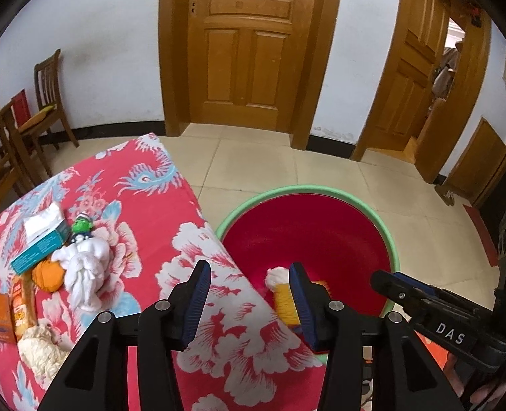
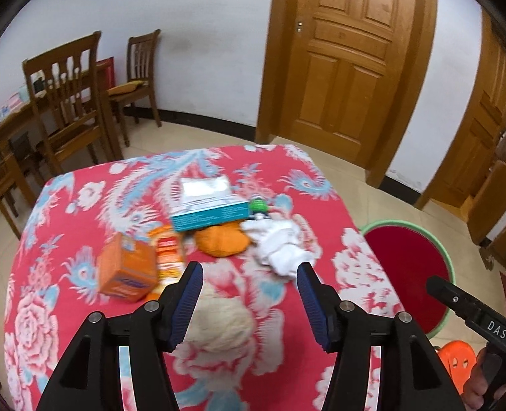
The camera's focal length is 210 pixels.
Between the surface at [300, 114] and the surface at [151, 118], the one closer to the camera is the surface at [300, 114].
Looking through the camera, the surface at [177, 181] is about 315 mm away.
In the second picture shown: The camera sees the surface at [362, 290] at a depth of 208 mm.
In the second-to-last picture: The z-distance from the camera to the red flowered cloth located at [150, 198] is 232 mm.
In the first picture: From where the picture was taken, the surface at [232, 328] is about 147 mm away.
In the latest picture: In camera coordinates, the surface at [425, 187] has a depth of 1108 mm.
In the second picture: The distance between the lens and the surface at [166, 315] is 69 mm.
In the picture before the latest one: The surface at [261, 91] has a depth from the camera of 1289 mm.
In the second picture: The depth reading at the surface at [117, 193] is 283 mm.
